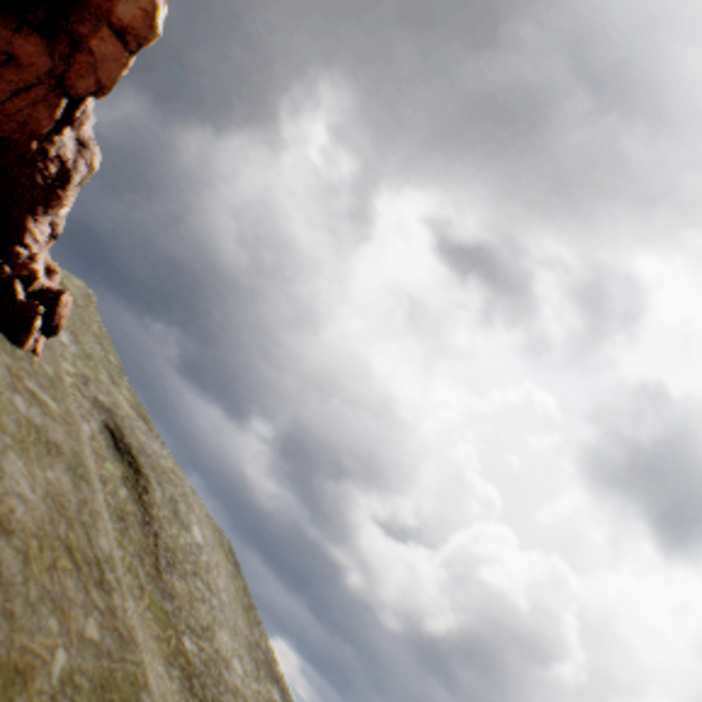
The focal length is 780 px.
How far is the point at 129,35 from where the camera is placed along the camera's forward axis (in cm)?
2491

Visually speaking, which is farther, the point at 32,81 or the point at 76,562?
the point at 32,81

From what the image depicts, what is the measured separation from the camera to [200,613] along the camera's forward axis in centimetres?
4436

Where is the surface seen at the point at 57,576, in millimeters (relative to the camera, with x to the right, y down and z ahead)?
(-6403, 4784, 20074)

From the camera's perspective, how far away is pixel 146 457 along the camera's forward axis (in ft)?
165

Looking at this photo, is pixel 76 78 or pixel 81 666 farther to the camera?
pixel 76 78

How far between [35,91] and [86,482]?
11692 mm

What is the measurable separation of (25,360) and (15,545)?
21.3 ft

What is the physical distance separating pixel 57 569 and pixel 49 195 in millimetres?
12492

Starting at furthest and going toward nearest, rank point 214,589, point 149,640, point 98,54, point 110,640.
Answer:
point 214,589
point 149,640
point 98,54
point 110,640

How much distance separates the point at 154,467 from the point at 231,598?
13.8m

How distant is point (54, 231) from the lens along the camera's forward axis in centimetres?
2843

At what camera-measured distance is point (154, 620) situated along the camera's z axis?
38610 millimetres

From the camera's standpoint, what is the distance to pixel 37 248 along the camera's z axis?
87.1 feet

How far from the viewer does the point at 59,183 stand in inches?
1082

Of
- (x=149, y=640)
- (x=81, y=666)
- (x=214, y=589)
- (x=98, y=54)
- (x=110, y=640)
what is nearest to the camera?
(x=81, y=666)

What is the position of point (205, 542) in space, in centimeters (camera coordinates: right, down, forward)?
(-843, 1109, 5281)

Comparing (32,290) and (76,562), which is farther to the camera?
(32,290)

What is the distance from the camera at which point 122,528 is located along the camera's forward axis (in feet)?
136

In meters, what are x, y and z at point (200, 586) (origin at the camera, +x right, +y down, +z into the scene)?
(-7.80, 12.33, 47.84)

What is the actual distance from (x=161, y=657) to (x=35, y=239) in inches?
771

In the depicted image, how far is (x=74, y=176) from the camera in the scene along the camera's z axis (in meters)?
28.0

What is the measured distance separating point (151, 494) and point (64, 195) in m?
24.1
